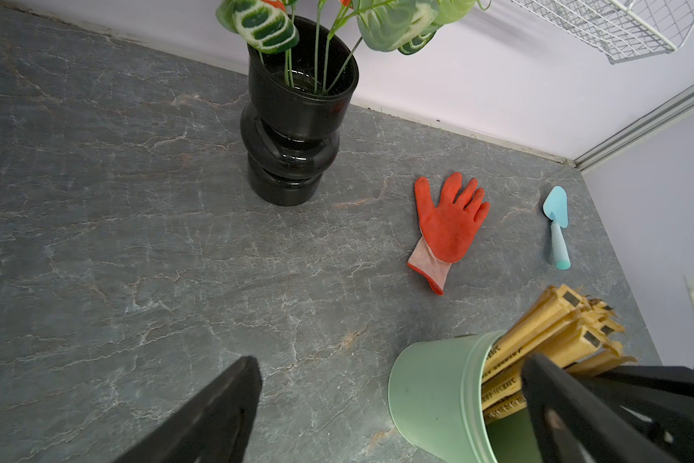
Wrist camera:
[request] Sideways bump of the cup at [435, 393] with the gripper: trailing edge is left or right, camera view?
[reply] left
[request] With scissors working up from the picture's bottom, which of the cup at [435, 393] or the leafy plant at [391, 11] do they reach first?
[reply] the cup
